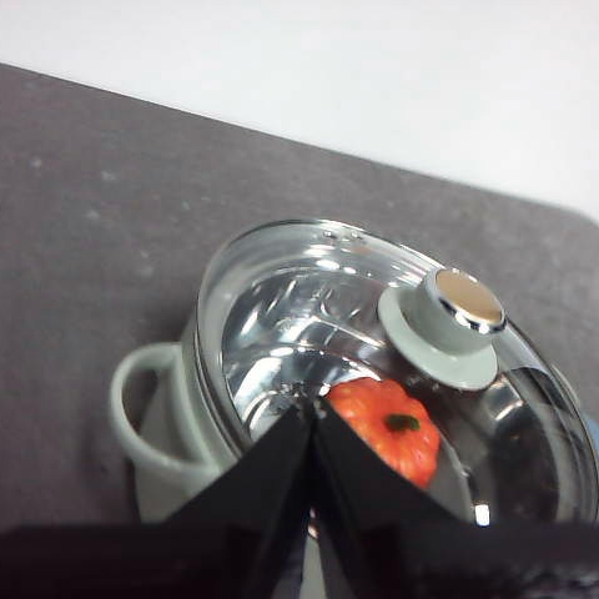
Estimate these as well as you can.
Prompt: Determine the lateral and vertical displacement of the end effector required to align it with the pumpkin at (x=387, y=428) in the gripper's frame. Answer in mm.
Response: The alignment correction needed for the pumpkin at (x=387, y=428) in the end effector's frame is 43 millimeters to the right and 107 millimeters down.

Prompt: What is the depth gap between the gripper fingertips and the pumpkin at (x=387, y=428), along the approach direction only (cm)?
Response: Measured along the approach axis, the fingertips are short of the pumpkin at (x=387, y=428) by 15.7 centimeters.

